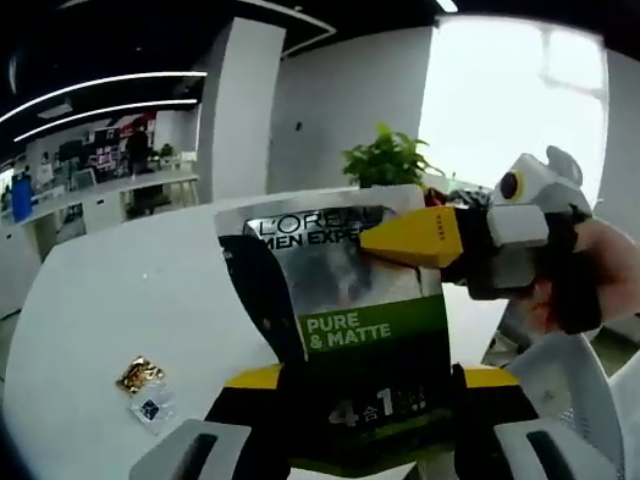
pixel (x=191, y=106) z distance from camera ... 4.850m
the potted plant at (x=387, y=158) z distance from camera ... 0.962m
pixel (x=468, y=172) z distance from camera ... 2.002m
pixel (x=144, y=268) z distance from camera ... 0.536m
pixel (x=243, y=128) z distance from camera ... 2.620m
